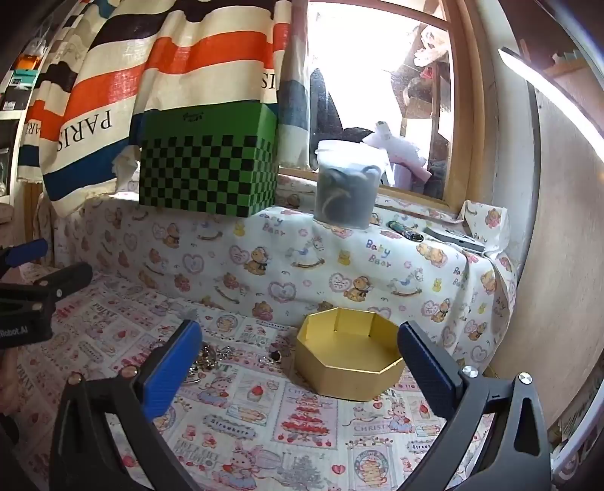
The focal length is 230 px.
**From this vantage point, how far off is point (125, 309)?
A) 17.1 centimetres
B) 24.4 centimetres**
B

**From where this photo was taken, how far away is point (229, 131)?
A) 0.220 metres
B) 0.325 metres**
A

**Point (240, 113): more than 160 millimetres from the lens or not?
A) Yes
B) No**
A

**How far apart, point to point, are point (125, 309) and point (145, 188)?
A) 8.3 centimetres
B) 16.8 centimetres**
B

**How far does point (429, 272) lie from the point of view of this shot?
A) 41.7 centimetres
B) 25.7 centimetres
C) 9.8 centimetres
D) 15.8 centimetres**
B

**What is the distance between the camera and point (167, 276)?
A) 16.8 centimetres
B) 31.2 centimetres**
B

